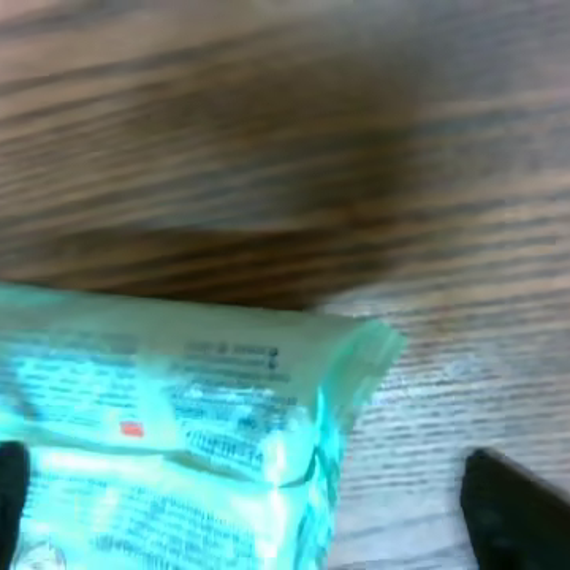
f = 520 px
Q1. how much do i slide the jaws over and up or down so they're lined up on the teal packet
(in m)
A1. left by 0.029; up by 0.007

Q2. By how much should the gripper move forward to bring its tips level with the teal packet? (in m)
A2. 0.007

